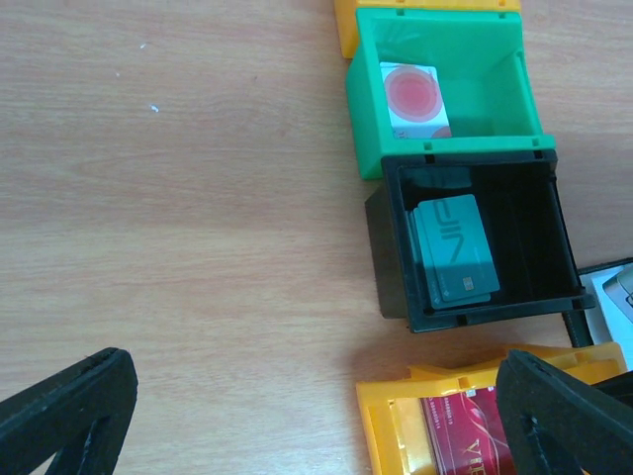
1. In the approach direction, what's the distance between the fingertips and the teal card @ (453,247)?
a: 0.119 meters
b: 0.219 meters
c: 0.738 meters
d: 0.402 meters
b
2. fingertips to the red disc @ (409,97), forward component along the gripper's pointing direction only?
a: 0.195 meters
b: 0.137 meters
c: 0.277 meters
c
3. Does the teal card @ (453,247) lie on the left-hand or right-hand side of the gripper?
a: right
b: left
a
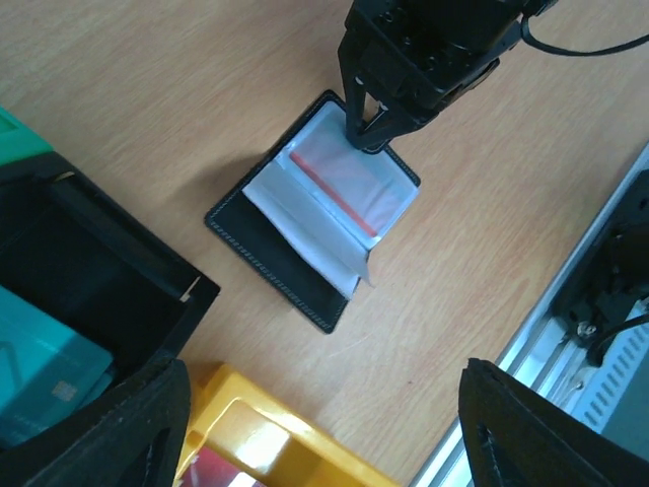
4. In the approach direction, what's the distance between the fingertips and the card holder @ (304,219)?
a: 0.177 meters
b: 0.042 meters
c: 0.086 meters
a
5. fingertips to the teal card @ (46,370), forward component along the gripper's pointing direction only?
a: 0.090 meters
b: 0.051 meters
a
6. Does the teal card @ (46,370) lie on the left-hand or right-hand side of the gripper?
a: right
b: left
b
